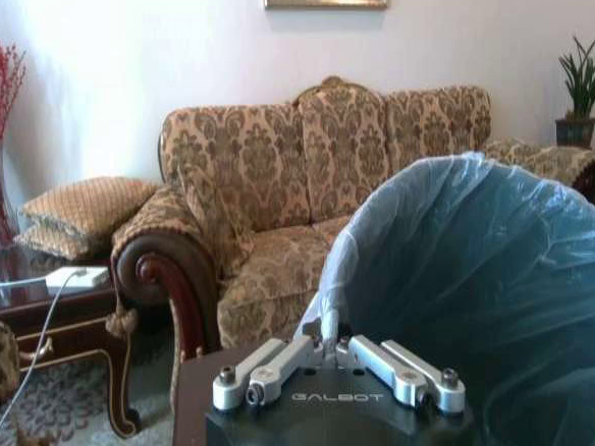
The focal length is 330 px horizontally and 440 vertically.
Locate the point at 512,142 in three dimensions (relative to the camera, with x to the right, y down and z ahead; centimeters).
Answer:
(130.5, -36.8, 194.7)

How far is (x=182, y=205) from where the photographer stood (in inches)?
55.07

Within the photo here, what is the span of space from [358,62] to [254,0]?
717 millimetres

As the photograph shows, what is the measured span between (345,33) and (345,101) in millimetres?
442

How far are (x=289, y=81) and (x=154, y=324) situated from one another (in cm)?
134.5

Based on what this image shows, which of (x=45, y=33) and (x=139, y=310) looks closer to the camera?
(x=139, y=310)

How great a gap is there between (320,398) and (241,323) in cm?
115.3

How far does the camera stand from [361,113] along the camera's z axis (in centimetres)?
193.4

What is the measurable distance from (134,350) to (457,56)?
243.7 centimetres

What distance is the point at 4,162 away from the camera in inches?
70.87

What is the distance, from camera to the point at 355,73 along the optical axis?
85.92 inches

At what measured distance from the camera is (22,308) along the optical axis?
1.169 meters

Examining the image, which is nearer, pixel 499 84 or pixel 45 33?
pixel 45 33

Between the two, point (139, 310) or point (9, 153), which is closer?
point (139, 310)

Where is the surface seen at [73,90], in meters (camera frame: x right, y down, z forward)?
(-1.203, -0.538, 1.816)

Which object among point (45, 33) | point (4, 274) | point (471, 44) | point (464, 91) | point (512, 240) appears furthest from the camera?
point (471, 44)

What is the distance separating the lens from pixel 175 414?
0.678 meters

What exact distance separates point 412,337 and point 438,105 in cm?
205.0

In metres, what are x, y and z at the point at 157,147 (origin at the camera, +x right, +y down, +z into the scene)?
(-0.815, -0.333, 1.955)

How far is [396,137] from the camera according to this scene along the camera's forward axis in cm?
199.6

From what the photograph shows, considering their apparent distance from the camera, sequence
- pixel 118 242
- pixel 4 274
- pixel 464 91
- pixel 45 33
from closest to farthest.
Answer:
pixel 118 242 < pixel 4 274 < pixel 45 33 < pixel 464 91

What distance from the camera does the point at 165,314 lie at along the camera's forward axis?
1.277 meters

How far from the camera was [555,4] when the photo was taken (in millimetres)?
2488
